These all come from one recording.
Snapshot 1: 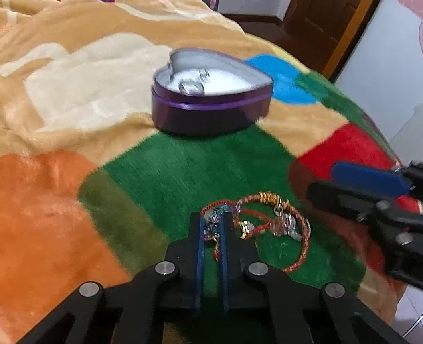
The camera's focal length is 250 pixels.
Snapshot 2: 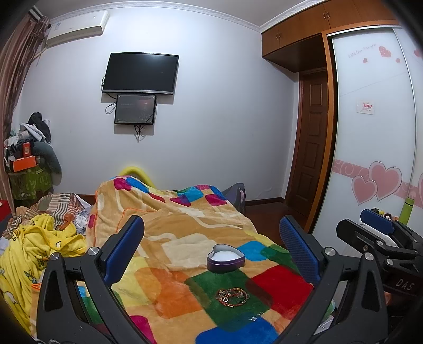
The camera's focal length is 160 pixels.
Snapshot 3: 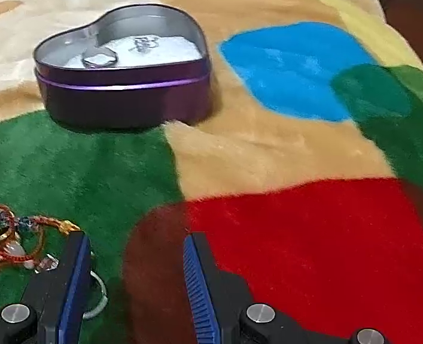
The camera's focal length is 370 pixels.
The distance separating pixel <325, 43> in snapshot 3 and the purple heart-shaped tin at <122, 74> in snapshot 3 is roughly 15.2 cm.
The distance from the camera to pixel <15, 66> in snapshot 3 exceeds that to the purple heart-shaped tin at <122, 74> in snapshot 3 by 7.3 cm.
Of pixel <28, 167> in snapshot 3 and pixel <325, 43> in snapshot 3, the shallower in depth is pixel <28, 167> in snapshot 3.
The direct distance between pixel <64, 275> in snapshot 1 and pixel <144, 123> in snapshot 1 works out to 12.9 cm.
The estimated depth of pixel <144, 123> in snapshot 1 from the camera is 18.6 cm.
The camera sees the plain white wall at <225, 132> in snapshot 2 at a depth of 180.2 cm.
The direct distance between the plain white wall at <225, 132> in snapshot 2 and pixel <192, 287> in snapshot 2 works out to 166.6 cm.
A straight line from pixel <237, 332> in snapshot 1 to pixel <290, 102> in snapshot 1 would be 21.2 cm long.
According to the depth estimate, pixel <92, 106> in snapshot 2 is 121.4 cm from the camera.
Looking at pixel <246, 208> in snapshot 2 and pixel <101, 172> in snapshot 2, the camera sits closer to pixel <101, 172> in snapshot 2.
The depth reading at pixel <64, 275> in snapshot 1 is 9.2 cm.
